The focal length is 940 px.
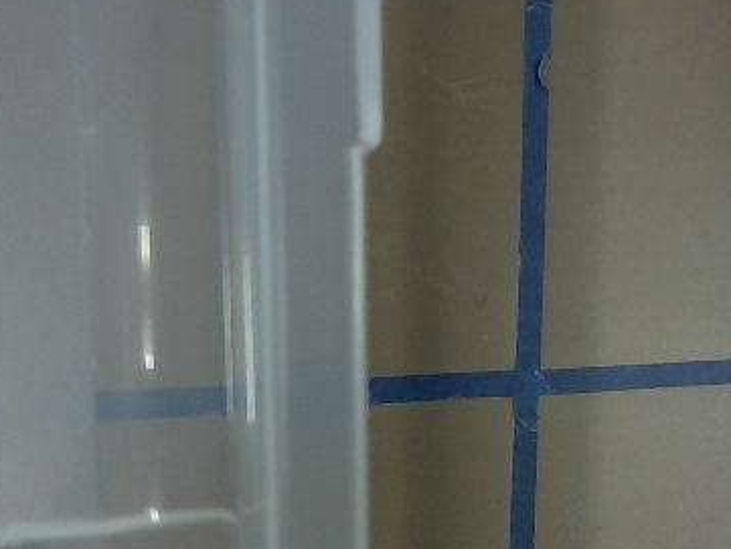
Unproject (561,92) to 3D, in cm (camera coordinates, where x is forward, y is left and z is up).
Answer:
(33.4, -7.0, 6.5)

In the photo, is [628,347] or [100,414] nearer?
[100,414]

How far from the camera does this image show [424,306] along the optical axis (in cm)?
33.4

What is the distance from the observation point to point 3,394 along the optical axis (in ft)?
1.01

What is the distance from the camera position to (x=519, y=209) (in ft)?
1.10

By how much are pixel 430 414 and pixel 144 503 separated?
102 mm

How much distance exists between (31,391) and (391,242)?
126 mm

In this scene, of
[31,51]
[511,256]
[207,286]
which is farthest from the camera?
[511,256]

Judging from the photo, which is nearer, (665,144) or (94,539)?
(94,539)

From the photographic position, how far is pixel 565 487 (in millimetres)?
355

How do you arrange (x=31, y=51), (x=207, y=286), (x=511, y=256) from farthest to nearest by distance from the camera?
(x=511, y=256) > (x=207, y=286) > (x=31, y=51)

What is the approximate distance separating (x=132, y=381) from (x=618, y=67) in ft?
0.66

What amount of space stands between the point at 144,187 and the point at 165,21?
5.2 cm

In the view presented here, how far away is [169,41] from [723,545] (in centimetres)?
28.7

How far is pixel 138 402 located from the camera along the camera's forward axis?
1.042 ft

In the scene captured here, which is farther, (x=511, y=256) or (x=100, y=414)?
(x=511, y=256)

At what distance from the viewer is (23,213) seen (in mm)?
303

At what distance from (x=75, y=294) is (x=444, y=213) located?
0.407 feet

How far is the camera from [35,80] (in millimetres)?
299

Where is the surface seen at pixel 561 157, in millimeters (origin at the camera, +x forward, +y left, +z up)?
(337, -71, 43)

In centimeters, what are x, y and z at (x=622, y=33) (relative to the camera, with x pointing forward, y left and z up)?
(33.6, -9.3, 8.7)

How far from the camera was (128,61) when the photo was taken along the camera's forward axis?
304 mm

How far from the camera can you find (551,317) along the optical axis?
13.57 inches
